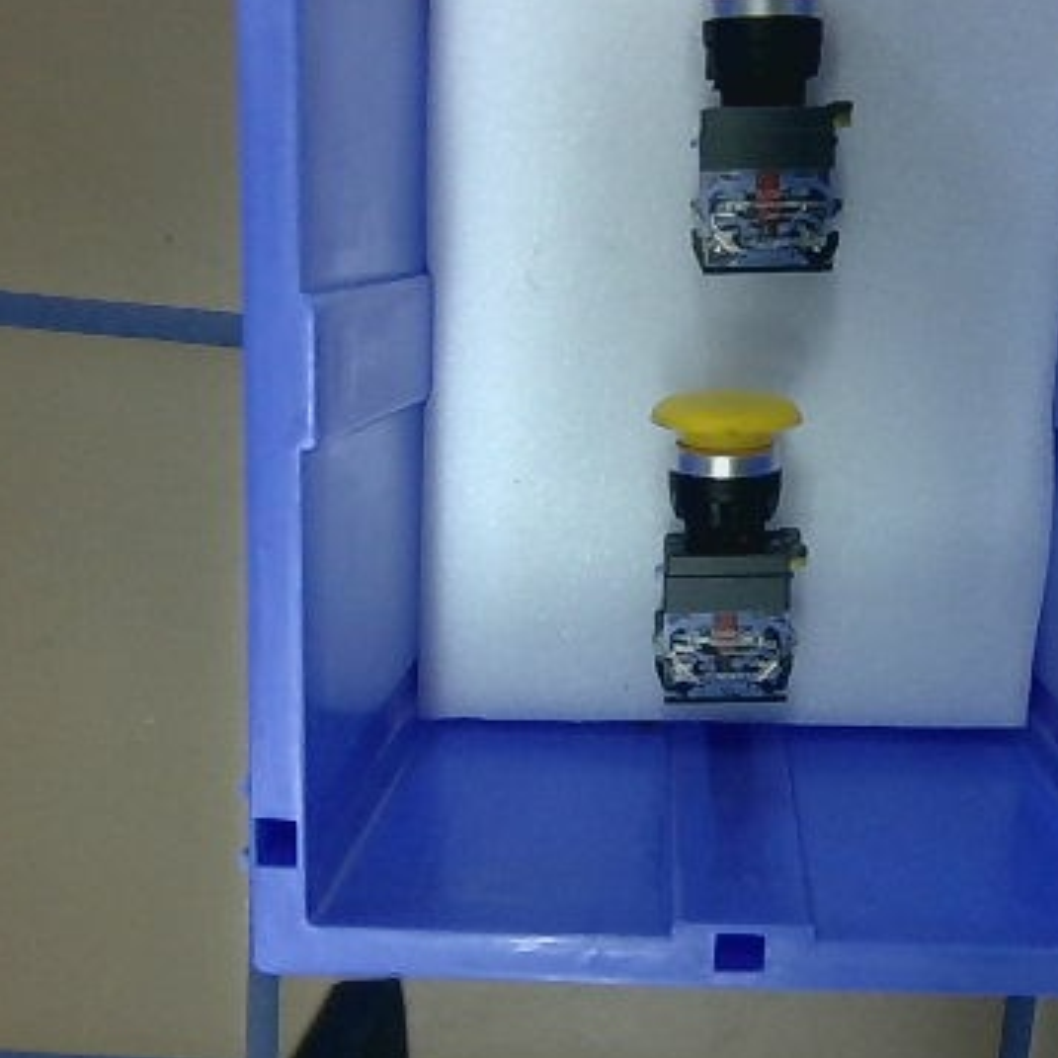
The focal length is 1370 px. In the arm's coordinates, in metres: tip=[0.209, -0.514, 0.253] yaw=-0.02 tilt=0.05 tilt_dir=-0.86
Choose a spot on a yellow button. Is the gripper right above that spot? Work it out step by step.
Yellow button: at (730, 552)
Spot straight below the gripper: (761, 626)
Offset right in the image ≈ -0.008 m
Offset up in the image ≈ 0.019 m
Image right, in the arm's axes = (cos(yaw), sin(yaw)) = (cos(-0.02), sin(-0.02)) = (1.000, -0.020)
Image up, in the arm's axes = (-sin(yaw), cos(yaw)) = (0.020, 1.000)
Move = offset right × image right + offset up × image up = -0.008 × (1.000, -0.020) + 0.019 × (0.020, 1.000) = (-0.008, 0.019) m
Goal = tip + move = (0.209, -0.514) + (-0.008, 0.019) = (0.201, -0.495) m
Length of the move = √((-0.008)² + 0.019²) = 0.021 m
Lined up (within 0.02 m)? 0.021 ≥ 0.02, so no
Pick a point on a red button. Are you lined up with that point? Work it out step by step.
Red button: at (760, 108)
Spot straight below the gripper: (761, 626)
Offset right in the image ≈ 0.001 m
Offset up in the image ≈ 0.127 m
Image right, in the arm's axes = (cos(yaw), sin(yaw)) = (cos(-0.02), sin(-0.02)) = (1.000, -0.020)
Image up, in the arm's axes = (-sin(yaw), cos(yaw)) = (0.020, 1.000)
Move = offset right × image right + offset up × image up = 0.001 × (1.000, -0.020) + 0.127 × (0.020, 1.000) = (0.004, 0.127) m
Goal = tip + move = (0.209, -0.514) + (0.004, 0.127) = (0.213, -0.387) m
Length of the move = √(0.004² + 0.127²) = 0.127 m
Lined up (within 0.02 m)? 0.127 ≥ 0.02, so no
